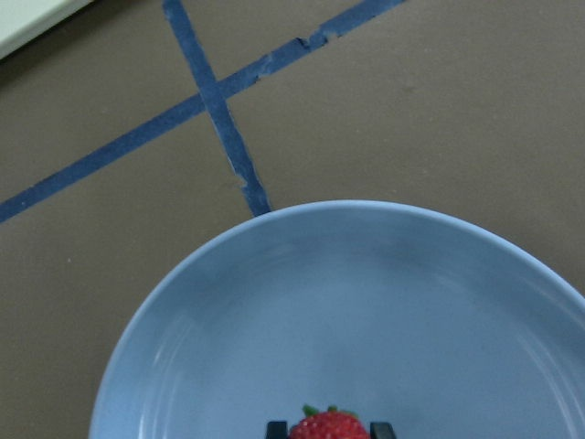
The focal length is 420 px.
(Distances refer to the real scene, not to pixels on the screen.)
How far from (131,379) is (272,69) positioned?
146mm

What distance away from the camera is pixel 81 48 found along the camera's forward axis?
0.219 meters

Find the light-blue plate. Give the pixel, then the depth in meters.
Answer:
(347, 303), 0.171 meters

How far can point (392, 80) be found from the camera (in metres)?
0.181

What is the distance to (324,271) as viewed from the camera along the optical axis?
0.567 ft

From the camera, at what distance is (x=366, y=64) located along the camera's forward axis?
0.604 ft

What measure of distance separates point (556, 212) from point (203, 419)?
163 mm

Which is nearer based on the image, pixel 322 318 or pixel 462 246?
pixel 462 246

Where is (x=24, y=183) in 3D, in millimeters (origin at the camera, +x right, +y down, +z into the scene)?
(-139, -18, 217)

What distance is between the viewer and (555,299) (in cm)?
14.2

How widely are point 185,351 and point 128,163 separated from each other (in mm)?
94

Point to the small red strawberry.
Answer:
(329, 427)

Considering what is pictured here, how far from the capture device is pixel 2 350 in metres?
0.209

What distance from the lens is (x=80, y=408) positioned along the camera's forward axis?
19.6 centimetres

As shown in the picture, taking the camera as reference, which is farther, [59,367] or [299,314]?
[59,367]

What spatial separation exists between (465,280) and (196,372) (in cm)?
11.5

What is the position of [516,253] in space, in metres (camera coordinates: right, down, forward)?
(0.075, 0.012, 0.141)

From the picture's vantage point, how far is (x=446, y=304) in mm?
162

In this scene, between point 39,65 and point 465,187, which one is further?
point 39,65
